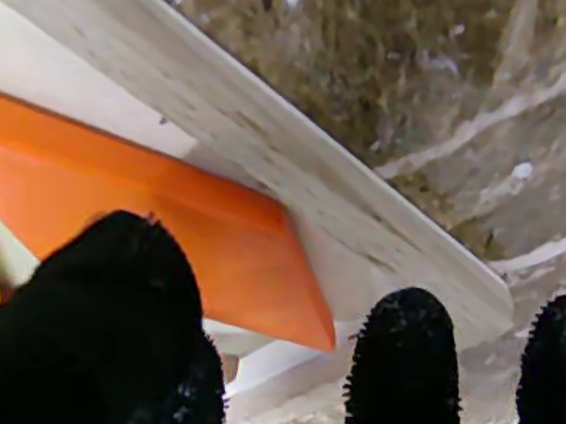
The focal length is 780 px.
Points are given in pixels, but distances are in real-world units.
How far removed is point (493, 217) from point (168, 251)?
93 mm

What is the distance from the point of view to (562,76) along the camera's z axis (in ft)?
0.46

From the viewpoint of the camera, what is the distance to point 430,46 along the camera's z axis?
0.14 meters

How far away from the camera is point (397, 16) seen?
13.0 centimetres

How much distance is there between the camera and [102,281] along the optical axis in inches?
3.24

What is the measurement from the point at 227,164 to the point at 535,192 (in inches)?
2.56

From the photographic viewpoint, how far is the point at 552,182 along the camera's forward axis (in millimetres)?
160

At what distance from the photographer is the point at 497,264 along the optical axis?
181 millimetres

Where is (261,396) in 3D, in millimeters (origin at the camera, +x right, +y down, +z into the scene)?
(-6, 51, 212)

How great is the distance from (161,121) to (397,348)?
57mm

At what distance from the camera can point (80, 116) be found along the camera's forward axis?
13.9 cm

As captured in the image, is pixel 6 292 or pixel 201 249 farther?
pixel 6 292

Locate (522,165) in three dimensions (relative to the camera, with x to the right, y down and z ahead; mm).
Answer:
(48, -9, 156)

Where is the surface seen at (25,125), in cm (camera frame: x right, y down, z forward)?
(-4.3, -1.4, 13.5)

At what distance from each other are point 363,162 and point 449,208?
0.02 metres

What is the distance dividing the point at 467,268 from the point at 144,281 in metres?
0.10

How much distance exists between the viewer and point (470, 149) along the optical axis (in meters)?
0.15

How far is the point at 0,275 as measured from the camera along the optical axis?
0.17 metres
